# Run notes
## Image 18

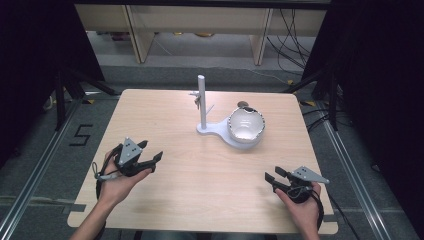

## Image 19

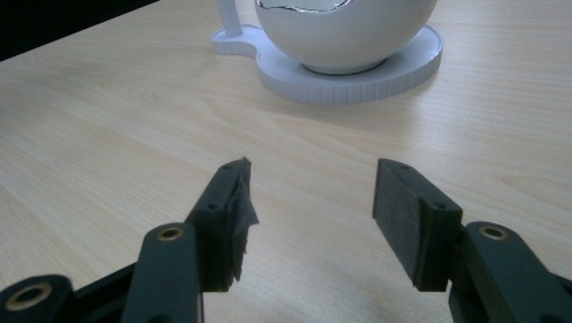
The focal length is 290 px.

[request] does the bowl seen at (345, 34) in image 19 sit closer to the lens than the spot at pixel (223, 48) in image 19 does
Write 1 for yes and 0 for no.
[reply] 1
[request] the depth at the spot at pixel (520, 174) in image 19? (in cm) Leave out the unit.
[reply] 15
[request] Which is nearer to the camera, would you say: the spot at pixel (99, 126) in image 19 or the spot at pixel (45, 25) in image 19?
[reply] spot at pixel (99, 126) in image 19
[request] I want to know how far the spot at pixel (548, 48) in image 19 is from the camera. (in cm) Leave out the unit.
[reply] 24
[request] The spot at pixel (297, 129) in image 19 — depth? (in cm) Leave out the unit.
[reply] 21
